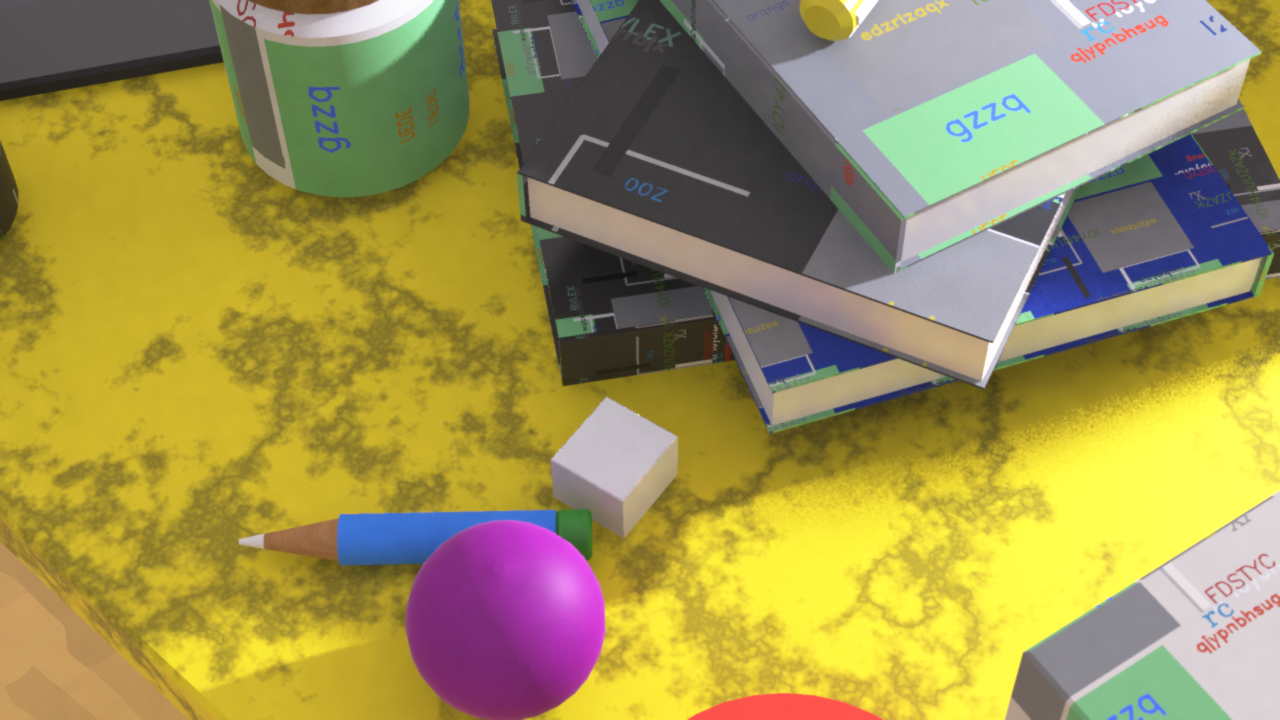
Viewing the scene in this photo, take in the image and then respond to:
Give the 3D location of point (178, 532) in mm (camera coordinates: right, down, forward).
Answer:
(-143, 54, 639)

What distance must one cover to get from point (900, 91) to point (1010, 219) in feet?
0.167

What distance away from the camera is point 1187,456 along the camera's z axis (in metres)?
0.652

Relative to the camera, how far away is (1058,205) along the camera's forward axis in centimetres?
62.5

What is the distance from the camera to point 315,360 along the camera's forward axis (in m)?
0.679

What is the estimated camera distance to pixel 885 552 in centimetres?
63.1

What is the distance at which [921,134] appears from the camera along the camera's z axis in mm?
609

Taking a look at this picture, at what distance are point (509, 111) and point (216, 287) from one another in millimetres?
126

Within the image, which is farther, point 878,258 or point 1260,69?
point 1260,69

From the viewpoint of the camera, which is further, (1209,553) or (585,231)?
(585,231)

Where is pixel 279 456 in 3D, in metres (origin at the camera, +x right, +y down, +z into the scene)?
(-0.115, 0.031, 0.656)

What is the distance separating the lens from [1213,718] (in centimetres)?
36.0

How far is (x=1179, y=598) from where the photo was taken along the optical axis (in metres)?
0.375

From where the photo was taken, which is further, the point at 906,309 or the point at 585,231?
the point at 585,231

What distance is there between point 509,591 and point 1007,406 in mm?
192

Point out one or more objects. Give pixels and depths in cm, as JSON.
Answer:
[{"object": "ball", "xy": [505, 620], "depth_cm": 55.8}]

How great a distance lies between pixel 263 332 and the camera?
2.254ft

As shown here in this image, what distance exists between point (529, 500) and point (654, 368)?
0.209 ft
